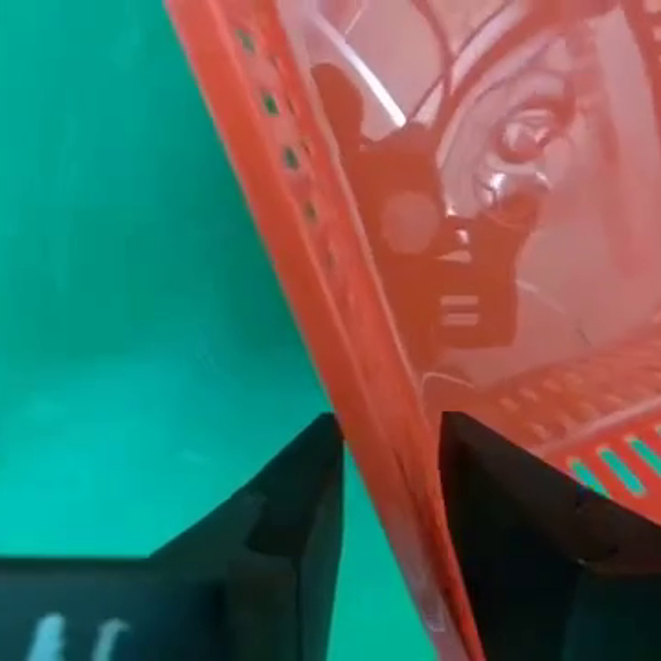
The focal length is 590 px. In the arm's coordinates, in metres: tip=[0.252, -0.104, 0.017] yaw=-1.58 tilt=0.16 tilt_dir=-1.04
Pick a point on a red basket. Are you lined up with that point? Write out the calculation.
Red basket: pixel (581, 190)
Going straight down, the gripper lands at: (390, 431)
Error right in the image ≈ 0.047 m
Error up in the image ≈ 0.042 m
Image right, in the arm's axes = (cos(yaw), sin(yaw)) = (cos(-1.58), sin(-1.58)) = (-0.009, -1.000)
Image up, in the arm's axes = (-sin(yaw), cos(yaw)) = (1.000, -0.009)
Move = error right × image right + error up × image up = 0.047 × (-0.009, -1.000) + 0.042 × (1.000, -0.009) = (0.042, -0.047) m
Goal = tip + move = (0.252, -0.104) + (0.042, -0.047) = (0.294, -0.151) m
Distance to move = √(0.042² + (-0.047)²) = 0.063 m
Lined up (within 0.02 m)? 0.063 ≥ 0.02, so no
